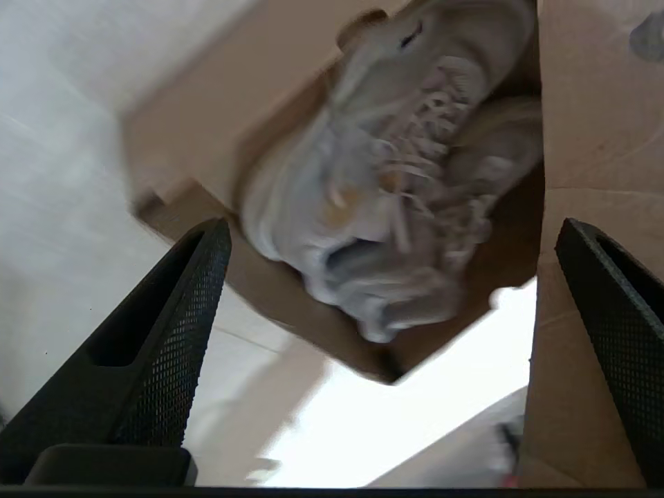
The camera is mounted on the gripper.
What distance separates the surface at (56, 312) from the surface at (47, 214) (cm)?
Around 9.7 centimeters, point to point.
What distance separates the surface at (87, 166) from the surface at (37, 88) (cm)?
Around 5.8 centimeters, point to point.
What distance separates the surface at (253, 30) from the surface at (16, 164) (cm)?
Around 18.0 centimeters, point to point.
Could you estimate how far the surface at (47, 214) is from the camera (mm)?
Around 332 millimeters.
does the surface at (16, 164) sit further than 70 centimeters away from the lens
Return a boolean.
False
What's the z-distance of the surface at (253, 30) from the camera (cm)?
26.8 centimeters.
